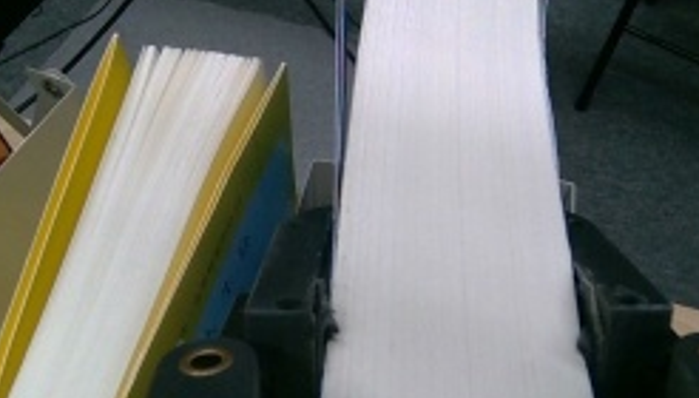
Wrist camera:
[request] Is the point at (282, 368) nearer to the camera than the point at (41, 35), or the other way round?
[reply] point at (282, 368)
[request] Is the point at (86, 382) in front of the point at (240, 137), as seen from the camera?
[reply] Yes.
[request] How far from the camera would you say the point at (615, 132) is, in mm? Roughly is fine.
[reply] 1261
